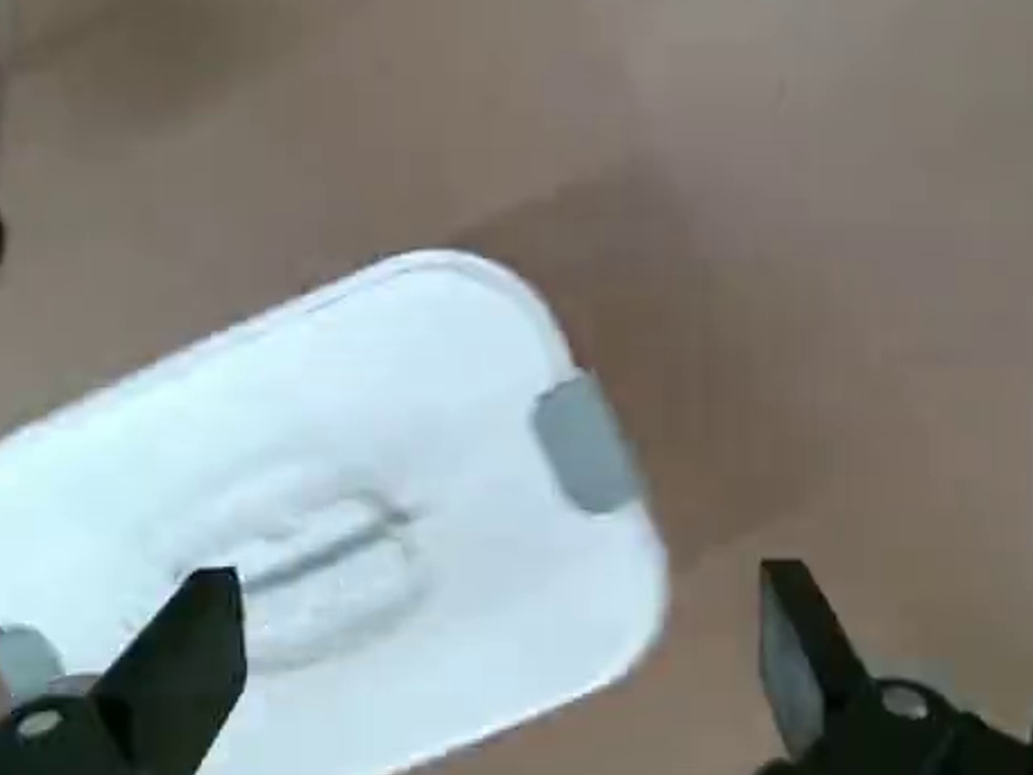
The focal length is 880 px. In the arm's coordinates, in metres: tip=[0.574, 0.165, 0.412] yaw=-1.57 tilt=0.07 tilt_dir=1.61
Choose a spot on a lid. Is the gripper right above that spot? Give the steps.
Lid: pixel (318, 531)
Where the gripper would land: (590, 273)
Error right in the image ~ -0.130 m
Error up in the image ~ -0.108 m
Image right, in the arm's axes = (cos(yaw), sin(yaw)) = (cos(-1.57), sin(-1.57)) = (0.001, -1.000)
Image up, in the arm's axes = (-sin(yaw), cos(yaw)) = (1.000, 0.001)
Move = error right * image right + error up * image up = -0.130 * (0.001, -1.000) + (-0.108) * (1.000, 0.001) = (-0.108, 0.130) m
Target = tip + move = (0.574, 0.165) + (-0.108, 0.130) = (0.466, 0.295) m
Distance to move = sqrt((-0.108)**2 + 0.130**2) = 0.169 m
Lined up (within 0.02 m)? 0.169 >= 0.02, so no
